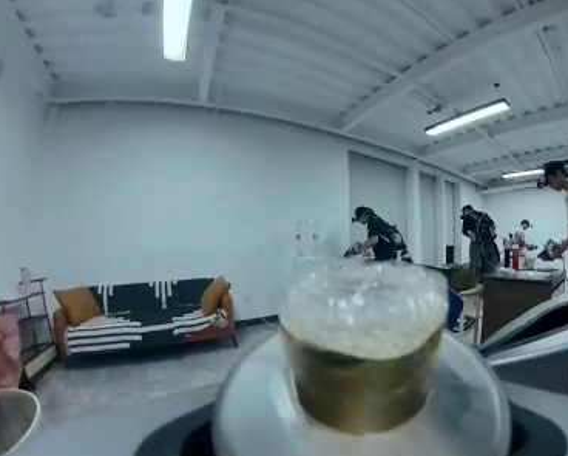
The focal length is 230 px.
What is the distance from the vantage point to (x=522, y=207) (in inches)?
148.40

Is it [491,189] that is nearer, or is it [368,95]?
[368,95]

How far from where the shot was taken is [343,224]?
357.4 cm

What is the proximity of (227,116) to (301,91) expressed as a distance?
1009 millimetres

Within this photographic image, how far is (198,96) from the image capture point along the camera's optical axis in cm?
281.8

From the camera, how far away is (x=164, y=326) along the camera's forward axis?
2.02 meters

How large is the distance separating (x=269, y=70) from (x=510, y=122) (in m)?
3.53

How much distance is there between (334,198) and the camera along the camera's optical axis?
3560 mm

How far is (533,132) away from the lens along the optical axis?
2.42 m

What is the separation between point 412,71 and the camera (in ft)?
6.82

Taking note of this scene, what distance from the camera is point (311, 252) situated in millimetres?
2833

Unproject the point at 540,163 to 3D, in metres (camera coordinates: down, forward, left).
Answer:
(-1.708, 2.986, -5.220)

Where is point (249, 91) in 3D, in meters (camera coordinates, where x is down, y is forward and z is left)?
(-1.754, 2.971, 0.515)

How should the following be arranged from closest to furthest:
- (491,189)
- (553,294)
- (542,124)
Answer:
(553,294), (542,124), (491,189)

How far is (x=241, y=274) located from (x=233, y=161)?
1.44m

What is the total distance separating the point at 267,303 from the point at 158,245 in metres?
1.53

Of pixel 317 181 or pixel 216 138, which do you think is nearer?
pixel 216 138

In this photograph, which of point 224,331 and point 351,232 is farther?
point 351,232

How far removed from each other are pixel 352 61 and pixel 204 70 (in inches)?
59.74

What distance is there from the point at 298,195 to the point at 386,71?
1941 mm

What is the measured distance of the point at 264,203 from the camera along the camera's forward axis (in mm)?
3200

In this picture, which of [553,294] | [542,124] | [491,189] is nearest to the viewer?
[553,294]

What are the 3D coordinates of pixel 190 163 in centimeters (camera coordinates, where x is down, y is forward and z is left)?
(-79.5, 292.5, 115.4)
